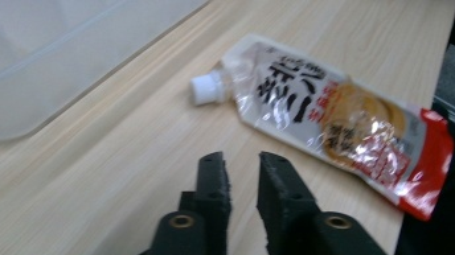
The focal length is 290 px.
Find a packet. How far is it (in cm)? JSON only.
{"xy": [374, 135], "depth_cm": 17.8}
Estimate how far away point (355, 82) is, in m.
0.214
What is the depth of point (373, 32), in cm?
26.6
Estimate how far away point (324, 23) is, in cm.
26.0
